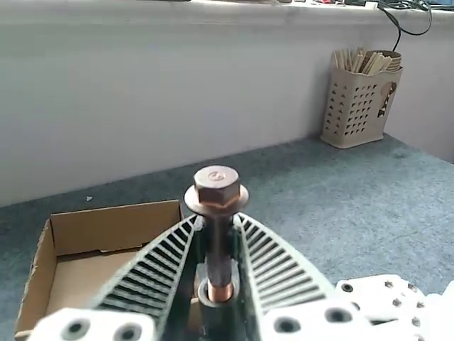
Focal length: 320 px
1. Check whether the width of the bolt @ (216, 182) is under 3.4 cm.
yes
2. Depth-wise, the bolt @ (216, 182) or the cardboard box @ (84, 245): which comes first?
bolt
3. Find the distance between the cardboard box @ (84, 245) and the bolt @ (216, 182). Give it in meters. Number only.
0.324
